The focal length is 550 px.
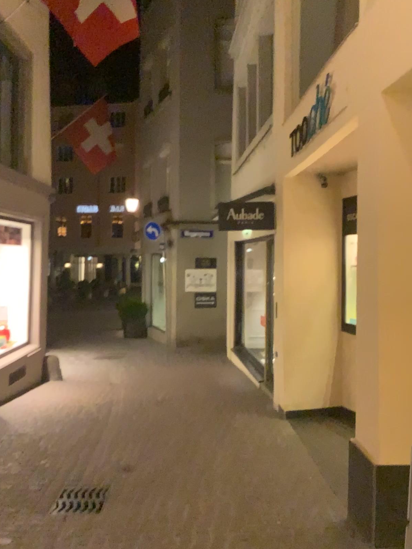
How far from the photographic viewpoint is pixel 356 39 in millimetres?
3662

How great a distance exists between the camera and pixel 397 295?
10.7 ft

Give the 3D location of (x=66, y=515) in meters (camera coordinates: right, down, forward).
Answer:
(-0.96, 1.67, 3.89)

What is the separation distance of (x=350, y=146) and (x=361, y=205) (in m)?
0.88

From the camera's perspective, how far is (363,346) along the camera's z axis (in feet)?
11.2

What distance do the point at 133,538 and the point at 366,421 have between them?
1.63m

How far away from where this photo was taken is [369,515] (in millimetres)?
3431

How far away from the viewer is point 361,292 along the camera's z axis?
3.34 meters

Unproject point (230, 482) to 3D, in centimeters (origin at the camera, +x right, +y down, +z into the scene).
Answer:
(20, 165, 441)

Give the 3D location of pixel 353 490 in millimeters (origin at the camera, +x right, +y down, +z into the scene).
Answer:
(966, 1409, 3619)

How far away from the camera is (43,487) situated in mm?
4446

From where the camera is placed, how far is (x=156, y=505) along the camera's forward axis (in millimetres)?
3997

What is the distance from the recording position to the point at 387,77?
298 cm

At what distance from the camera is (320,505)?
3899 millimetres
